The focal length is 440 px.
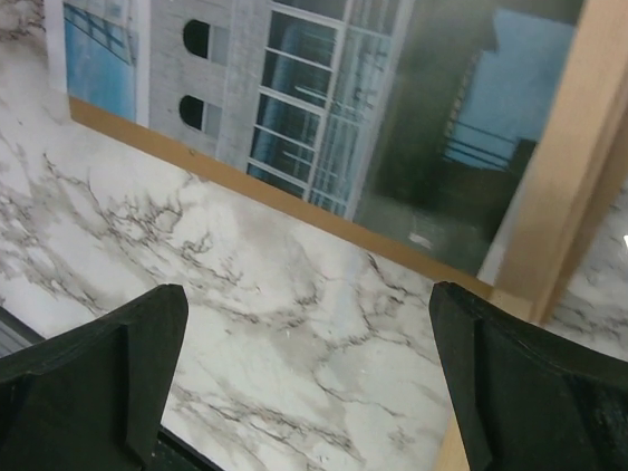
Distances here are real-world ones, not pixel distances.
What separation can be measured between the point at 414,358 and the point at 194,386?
0.196 m

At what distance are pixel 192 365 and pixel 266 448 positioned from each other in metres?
0.081

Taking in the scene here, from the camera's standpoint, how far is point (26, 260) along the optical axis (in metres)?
0.425

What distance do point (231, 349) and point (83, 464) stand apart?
0.215m

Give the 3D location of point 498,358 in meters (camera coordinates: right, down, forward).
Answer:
(0.040, 0.027, 0.093)

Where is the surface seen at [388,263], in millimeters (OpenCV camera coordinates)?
(36, 14, 208)

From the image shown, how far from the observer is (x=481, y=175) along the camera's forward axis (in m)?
0.166

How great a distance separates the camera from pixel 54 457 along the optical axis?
77mm

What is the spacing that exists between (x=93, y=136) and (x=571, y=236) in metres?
0.289

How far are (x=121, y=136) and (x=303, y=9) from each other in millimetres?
151

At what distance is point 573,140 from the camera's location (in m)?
0.127

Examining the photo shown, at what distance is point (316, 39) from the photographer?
0.184 metres

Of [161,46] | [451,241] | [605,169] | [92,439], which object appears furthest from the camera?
[161,46]

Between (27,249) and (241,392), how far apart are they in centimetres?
26.1

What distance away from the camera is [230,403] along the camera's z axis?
32.3cm

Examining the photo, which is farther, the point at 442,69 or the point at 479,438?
the point at 442,69

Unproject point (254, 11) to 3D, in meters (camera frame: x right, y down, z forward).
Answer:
(-0.026, -0.100, 0.194)

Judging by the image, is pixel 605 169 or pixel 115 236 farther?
pixel 115 236

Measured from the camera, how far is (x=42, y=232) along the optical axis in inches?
15.20

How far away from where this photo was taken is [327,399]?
0.867ft

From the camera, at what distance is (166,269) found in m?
0.306

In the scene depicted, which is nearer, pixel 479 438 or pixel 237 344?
pixel 479 438

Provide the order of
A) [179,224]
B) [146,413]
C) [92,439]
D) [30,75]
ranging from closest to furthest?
1. [92,439]
2. [146,413]
3. [179,224]
4. [30,75]
